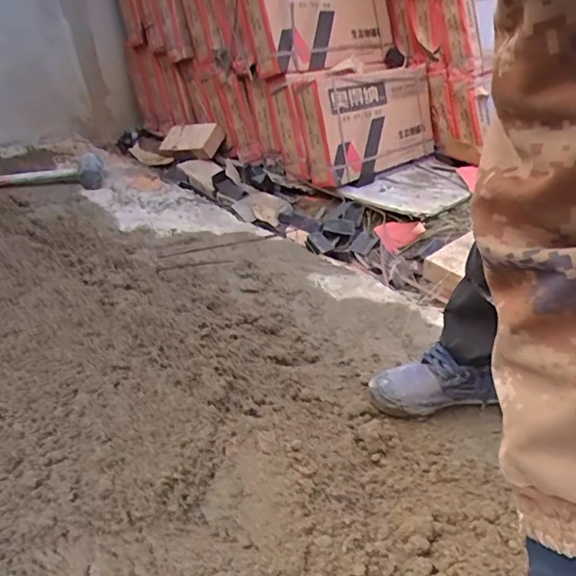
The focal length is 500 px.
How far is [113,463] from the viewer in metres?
0.59

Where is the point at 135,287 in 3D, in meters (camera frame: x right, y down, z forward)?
(-0.290, -0.001, 0.943)

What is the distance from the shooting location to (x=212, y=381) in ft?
2.18

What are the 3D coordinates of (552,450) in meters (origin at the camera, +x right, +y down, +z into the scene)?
(0.154, 0.095, 0.289)

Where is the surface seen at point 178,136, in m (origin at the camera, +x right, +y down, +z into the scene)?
(-0.389, -0.538, 1.758)

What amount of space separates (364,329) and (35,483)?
0.64 metres

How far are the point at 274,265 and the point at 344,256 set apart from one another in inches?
10.62

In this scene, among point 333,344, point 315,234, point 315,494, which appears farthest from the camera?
point 315,234

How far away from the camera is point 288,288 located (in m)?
1.11

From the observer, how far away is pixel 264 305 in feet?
3.43

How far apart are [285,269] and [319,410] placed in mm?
466

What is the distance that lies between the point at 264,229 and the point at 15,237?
603 millimetres

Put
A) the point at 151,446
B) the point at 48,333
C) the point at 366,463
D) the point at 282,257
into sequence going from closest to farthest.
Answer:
the point at 151,446 < the point at 366,463 < the point at 48,333 < the point at 282,257

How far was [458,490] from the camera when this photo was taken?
666 millimetres

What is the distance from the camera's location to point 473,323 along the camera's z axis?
0.74 m

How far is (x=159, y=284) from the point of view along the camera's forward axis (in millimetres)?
984

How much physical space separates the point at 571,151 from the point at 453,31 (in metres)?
1.70

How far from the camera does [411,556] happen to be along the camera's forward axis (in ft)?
1.62

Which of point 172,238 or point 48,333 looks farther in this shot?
point 172,238

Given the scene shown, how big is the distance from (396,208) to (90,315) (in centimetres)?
92.7

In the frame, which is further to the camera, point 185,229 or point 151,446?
point 185,229

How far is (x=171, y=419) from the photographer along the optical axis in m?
0.64

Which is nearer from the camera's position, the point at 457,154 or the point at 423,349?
the point at 423,349
